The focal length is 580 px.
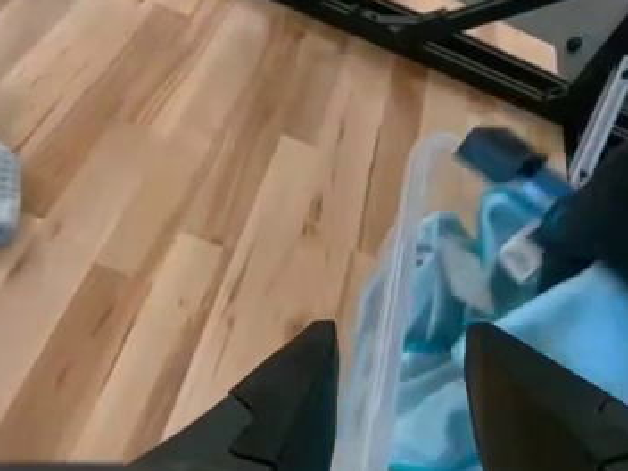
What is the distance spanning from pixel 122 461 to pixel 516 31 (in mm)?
737

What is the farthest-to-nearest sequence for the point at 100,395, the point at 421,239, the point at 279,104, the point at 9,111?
the point at 279,104 → the point at 9,111 → the point at 100,395 → the point at 421,239

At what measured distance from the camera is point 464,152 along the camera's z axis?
11.70 inches

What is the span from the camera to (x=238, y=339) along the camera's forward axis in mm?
414

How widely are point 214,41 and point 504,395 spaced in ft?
1.893

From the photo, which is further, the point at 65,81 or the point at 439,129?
the point at 439,129

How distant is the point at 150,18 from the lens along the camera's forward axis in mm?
589

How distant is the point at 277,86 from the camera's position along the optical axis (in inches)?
23.12

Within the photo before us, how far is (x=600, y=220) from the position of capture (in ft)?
0.807

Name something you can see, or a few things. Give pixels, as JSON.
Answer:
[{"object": "teal basket", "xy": [388, 272]}]

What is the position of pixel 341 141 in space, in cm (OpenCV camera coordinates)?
(2.8, -9.1, 56.8)

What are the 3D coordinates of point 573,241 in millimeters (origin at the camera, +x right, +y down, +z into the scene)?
(119, 3, 257)

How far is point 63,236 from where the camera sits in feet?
1.386

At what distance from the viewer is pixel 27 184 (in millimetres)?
439

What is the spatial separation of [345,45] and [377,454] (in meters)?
0.526

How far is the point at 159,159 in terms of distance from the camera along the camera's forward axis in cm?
48.9

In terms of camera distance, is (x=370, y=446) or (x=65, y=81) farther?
(x=65, y=81)

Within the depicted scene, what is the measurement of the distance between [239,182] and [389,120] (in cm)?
19.7
